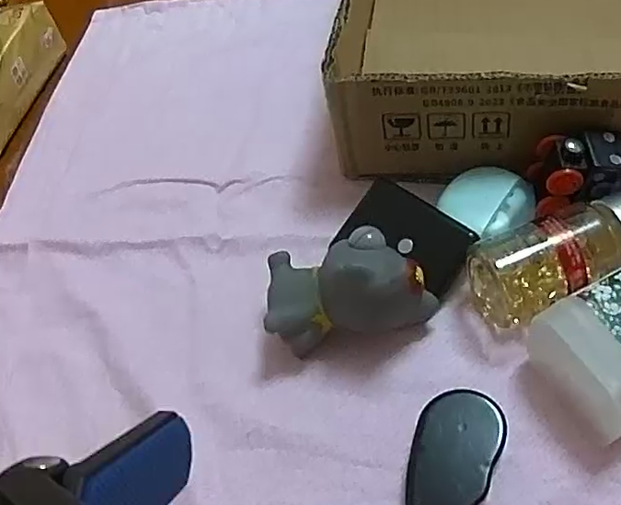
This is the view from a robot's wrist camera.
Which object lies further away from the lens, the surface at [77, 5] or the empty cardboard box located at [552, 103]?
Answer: The surface at [77, 5].
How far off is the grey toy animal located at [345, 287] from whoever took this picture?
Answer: 0.304 m.
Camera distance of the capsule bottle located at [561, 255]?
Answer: 0.299 m.
